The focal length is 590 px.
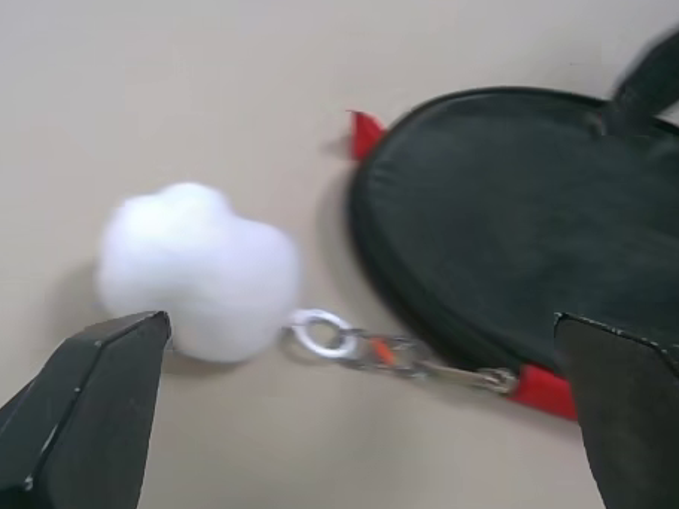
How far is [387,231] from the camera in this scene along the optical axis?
0.23 m

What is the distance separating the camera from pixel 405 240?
8.78 inches

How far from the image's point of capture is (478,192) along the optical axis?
9.94 inches

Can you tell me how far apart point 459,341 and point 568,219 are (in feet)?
0.29

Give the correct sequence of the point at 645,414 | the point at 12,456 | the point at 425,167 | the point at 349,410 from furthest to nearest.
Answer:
the point at 425,167, the point at 349,410, the point at 645,414, the point at 12,456

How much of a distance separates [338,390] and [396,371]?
2.1 centimetres

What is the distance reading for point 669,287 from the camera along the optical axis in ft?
0.74

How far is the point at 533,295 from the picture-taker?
0.698ft

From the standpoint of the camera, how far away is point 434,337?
0.654ft

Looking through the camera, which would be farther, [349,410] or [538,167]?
[538,167]

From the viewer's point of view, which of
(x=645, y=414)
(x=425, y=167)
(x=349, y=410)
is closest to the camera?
(x=645, y=414)

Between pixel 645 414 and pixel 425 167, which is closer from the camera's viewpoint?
pixel 645 414

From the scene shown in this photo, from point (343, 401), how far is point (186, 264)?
0.212 feet

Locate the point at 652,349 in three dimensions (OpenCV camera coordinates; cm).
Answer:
(4.1, 1.3, 7.8)

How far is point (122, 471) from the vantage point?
76mm

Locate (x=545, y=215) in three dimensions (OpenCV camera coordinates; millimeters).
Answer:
(85, -16, 247)

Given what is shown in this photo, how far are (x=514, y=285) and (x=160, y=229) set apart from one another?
0.413ft

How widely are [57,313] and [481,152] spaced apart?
19.2cm

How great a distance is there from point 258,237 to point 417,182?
0.09m

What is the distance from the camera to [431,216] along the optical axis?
23.7 centimetres

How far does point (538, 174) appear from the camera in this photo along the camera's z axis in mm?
267

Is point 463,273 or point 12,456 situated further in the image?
point 463,273

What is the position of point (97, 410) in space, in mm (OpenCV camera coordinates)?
(-29, 19, 69)
